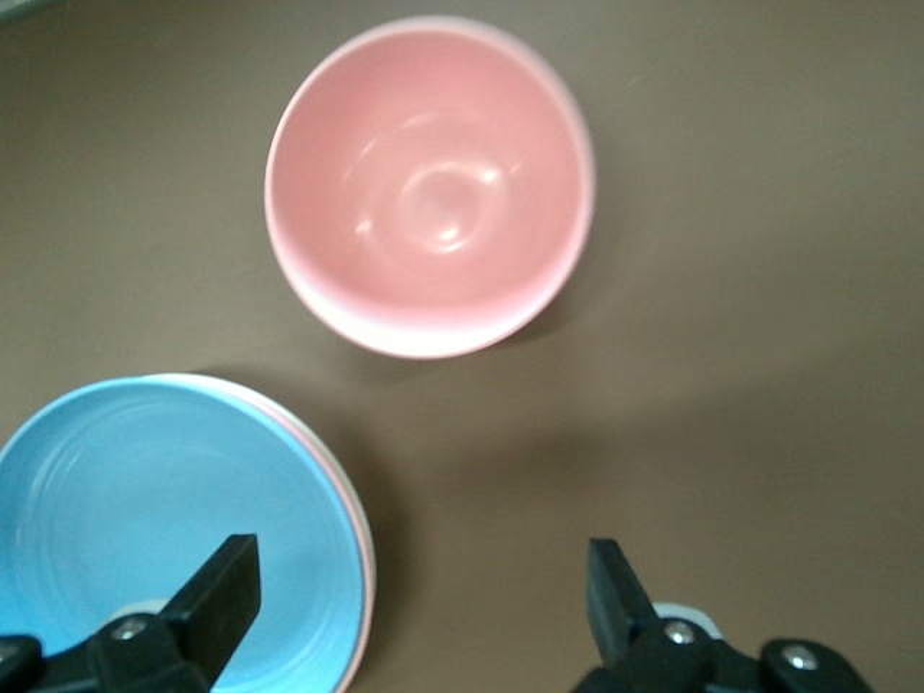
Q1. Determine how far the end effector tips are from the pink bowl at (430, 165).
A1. Estimated at 0.185 m.

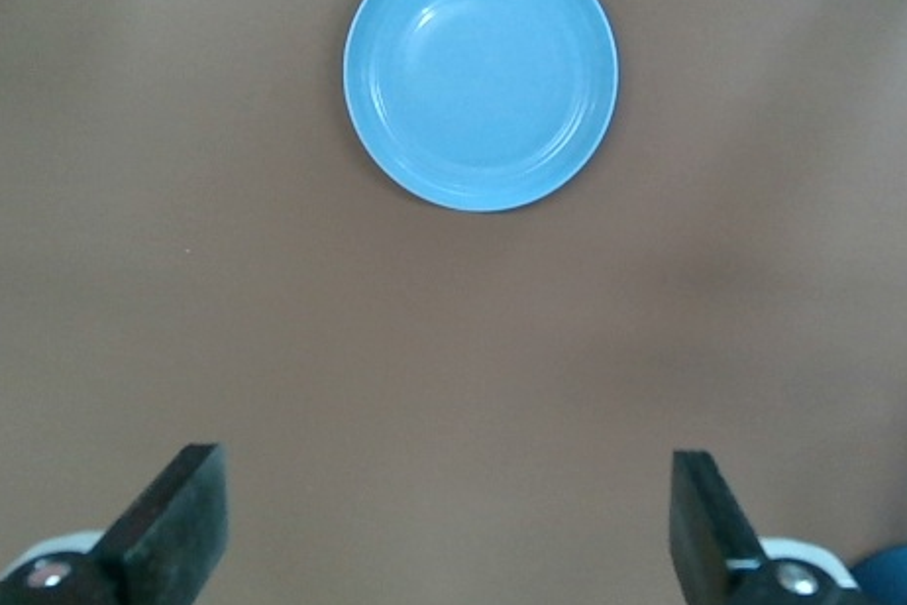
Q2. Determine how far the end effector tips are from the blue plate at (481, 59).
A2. Estimated at 0.433 m.

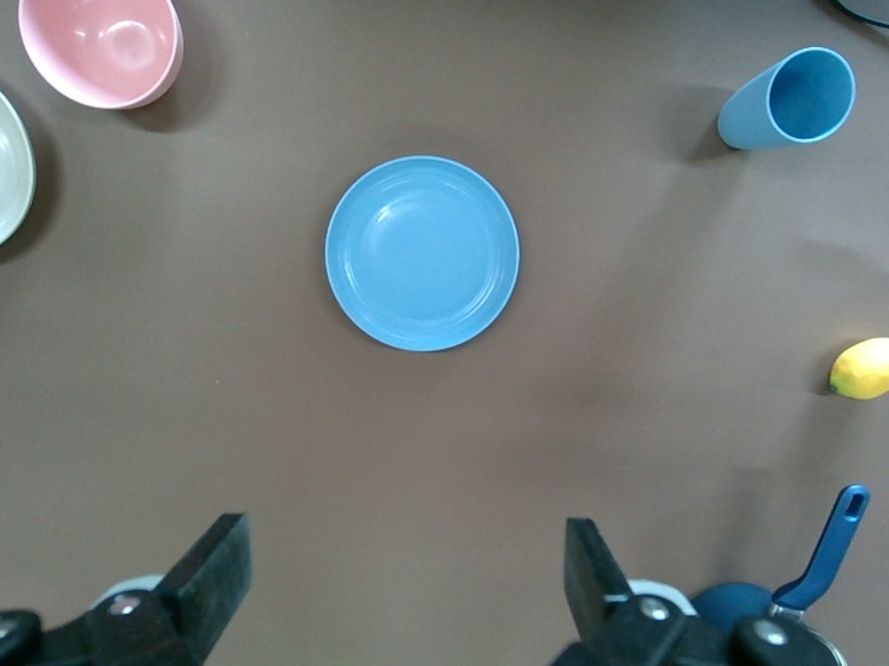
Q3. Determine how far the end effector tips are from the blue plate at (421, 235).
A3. Estimated at 0.435 m.

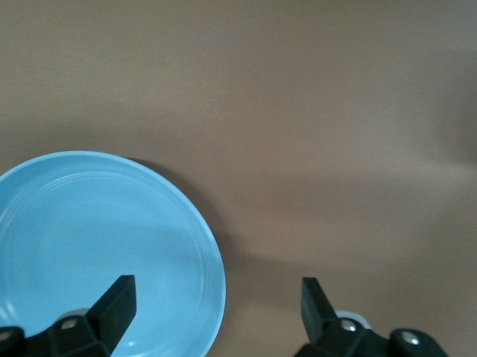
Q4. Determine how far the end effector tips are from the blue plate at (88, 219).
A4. Estimated at 0.127 m.

